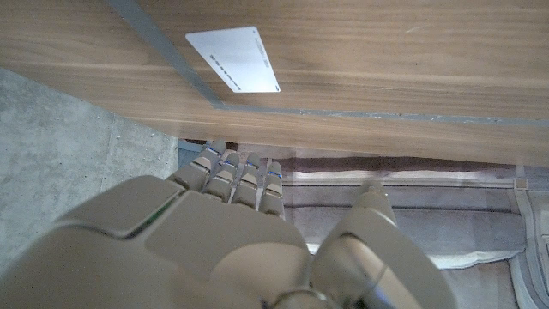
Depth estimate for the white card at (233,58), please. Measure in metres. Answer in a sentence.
The distance from the camera to the white card at (233,58) is 0.162 metres.

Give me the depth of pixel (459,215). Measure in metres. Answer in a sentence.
From the lens, pixel (459,215) is about 0.457 metres away.

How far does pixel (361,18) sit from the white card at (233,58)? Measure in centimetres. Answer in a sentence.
The actual distance between the white card at (233,58) and pixel (361,18) is close to 10.0 centimetres.

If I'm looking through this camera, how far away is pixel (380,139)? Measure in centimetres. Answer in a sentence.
Along the camera's viewing axis, pixel (380,139) is 36.0 centimetres out.

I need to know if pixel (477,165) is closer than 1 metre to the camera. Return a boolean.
true

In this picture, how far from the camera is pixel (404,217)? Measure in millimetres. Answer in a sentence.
The distance between the lens and pixel (404,217) is 461 millimetres.

